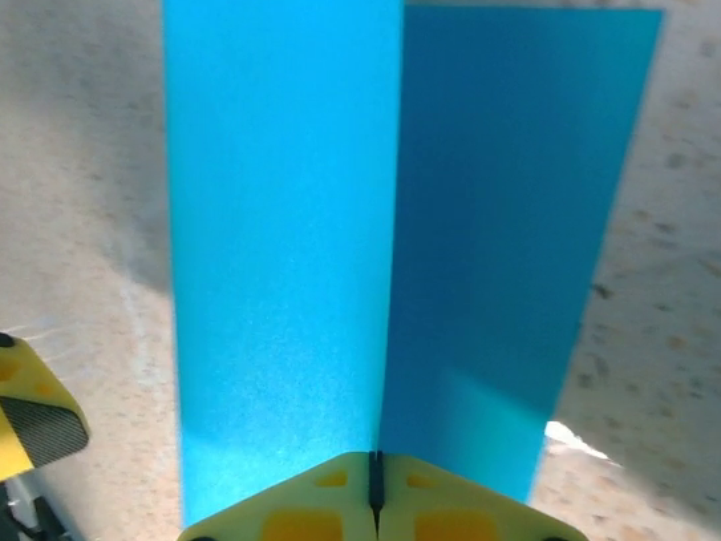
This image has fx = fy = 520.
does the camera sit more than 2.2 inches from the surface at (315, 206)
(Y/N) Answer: Y
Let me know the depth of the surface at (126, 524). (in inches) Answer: around 12.9 inches
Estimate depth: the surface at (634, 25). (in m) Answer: around 0.074 metres
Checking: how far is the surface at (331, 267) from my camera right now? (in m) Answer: around 0.120 metres
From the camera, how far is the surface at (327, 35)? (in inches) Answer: around 4.2 inches
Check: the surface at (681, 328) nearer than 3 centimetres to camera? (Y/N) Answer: N
